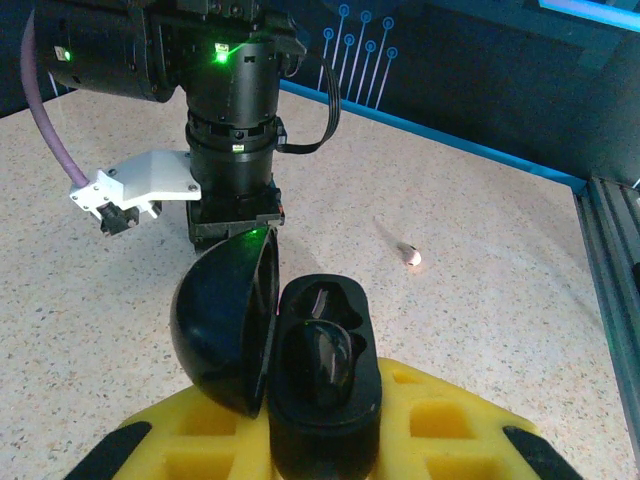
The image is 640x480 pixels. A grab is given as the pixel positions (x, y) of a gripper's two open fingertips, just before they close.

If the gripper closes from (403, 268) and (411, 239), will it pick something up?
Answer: No

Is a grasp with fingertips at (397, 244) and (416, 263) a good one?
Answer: No

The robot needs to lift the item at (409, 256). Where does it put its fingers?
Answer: [[386, 260], [432, 255]]

